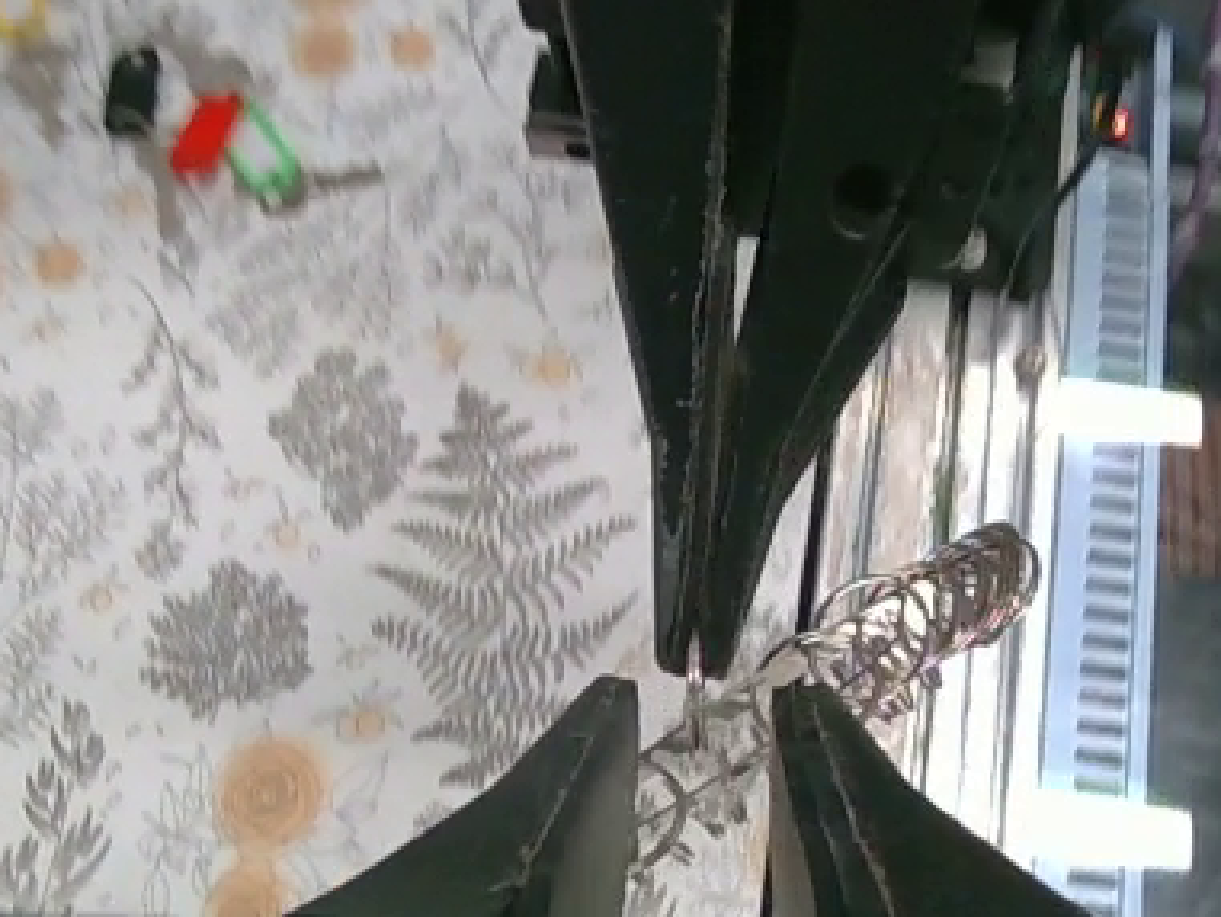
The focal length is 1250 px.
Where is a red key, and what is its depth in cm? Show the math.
Location: (200, 145)
Edge pixels: (186, 174), (225, 96)
Size in the image = √((225 − 186)² + (174 − 96)²) = 87 px
Actual size ≈ 3.8 cm
Depth = focal length × actual size / size in the image = 1250 × 3.8 / 87 = 54.6 cm
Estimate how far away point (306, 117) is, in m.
0.529
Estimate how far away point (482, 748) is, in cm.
45.3
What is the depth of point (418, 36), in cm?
54.3
